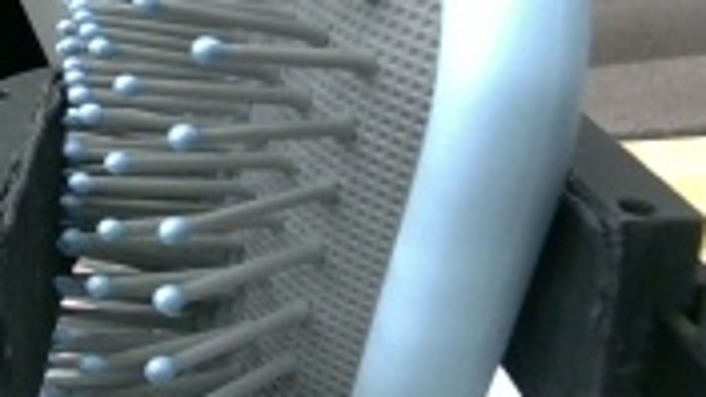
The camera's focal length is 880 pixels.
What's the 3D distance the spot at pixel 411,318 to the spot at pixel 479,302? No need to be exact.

6 millimeters

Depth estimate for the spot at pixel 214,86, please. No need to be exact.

84 millimeters

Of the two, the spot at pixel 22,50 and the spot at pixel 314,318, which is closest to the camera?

the spot at pixel 314,318

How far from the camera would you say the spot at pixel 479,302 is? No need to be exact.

77 millimeters

